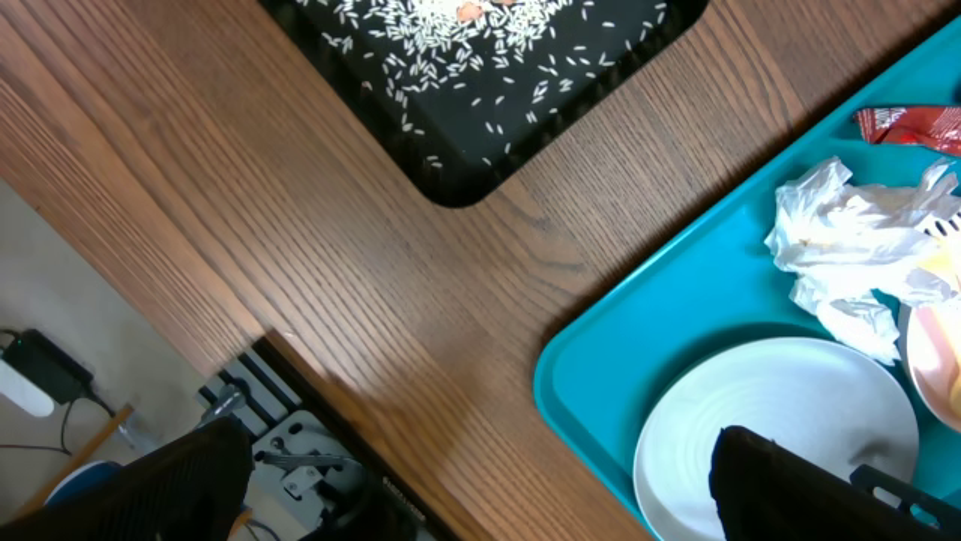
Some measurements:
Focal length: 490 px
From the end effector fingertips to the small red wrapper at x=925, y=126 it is 34 centimetres.
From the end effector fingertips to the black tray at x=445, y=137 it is 24 centimetres.
